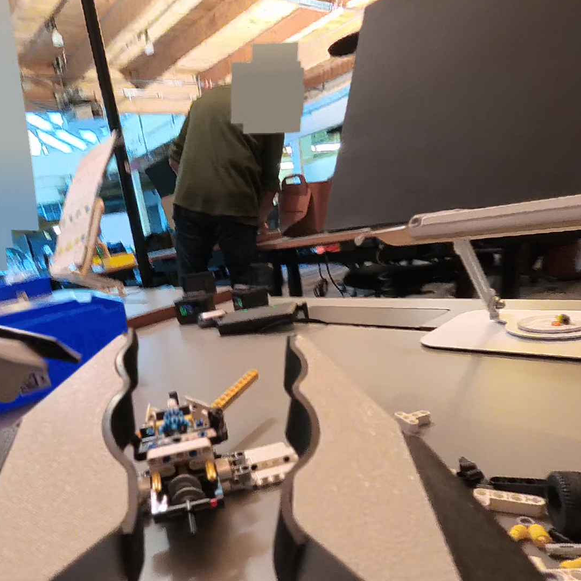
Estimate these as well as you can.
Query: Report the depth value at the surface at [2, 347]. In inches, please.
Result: The surface at [2, 347] sits about 9.9in away.
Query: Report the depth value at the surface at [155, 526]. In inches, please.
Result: The surface at [155, 526] sits about 9.5in away.
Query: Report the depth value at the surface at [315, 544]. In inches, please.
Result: The surface at [315, 544] sits about 2.5in away.
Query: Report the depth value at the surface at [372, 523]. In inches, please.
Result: The surface at [372, 523] sits about 2.7in away.
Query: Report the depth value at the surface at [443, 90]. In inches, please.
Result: The surface at [443, 90] sits about 21.3in away.
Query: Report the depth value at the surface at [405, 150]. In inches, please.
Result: The surface at [405, 150] sits about 21.8in away.
